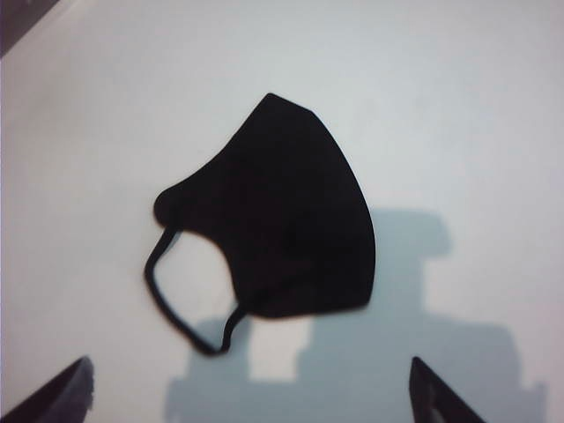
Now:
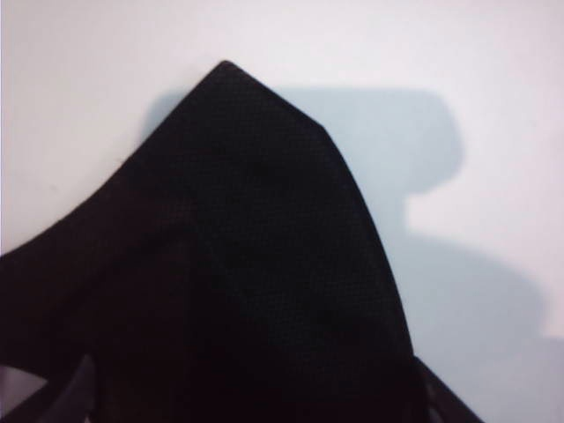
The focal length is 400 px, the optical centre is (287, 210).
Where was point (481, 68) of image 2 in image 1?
[373, 77]
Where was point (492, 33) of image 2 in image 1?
[375, 63]
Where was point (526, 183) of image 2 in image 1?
[400, 120]
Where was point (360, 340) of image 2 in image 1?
[335, 193]
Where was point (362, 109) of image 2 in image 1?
[325, 101]
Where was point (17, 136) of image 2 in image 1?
[185, 131]
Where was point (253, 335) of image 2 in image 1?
[288, 196]
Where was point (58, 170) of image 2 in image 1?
[203, 142]
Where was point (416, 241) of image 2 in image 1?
[355, 151]
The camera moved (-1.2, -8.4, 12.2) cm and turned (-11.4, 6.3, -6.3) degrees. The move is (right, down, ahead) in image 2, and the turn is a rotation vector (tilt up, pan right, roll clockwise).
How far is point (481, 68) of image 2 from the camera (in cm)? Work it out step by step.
Match in image 1: (373, 77)
Lens distortion: small
Without the rotation = (373, 77) rotated by (11.4, -6.3, 6.3) degrees = (353, -6)
Disparity in x = 353 - 481 = -128 px
Pixels from centre = 353 - 287 = 66 px
Depth = (focal length × move right - pixels from centre × move ahead) / disparity = (400 × (-1.2) - 66 × 12.2) / (-128) = (-480 - 805.2) / (-128) = -1285.2 / (-128) = 10.0 cm
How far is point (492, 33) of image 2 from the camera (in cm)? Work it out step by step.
Match in image 1: (375, 63)
Lens distortion: small
Without the rotation = (375, 63) rotated by (11.4, -6.3, 6.3) degrees = (357, -22)
Disparity in x = 357 - 492 = -135 px
Pixels from centre = 357 - 287 = 70 px
Depth = (focal length × move right - pixels from centre × move ahead) / disparity = (400 × (-1.2) - 70 × 12.2) / (-135) = (-480 - 854) / (-135) = -1334 / (-135) = 9.9 cm
